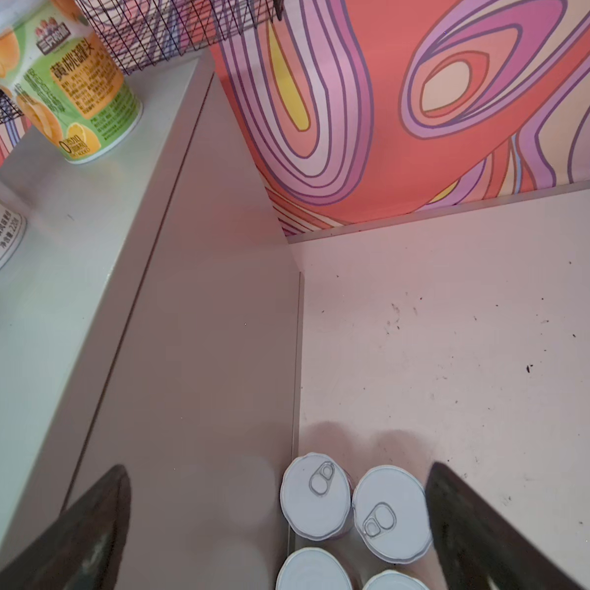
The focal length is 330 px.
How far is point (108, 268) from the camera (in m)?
0.170
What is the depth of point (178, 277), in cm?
22.2
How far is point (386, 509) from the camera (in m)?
0.319
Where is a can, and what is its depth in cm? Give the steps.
Position in the image: (33, 43)
Endpoints: (15, 104), (93, 30)
Span in the image = sqrt((93 - 15)^2 + (104 - 30)^2) = 108 px
True span: about 6.9 cm
Distance from the camera = focal length * true span / span in the image = 330 * 6.9 / 108 = 21.1 cm
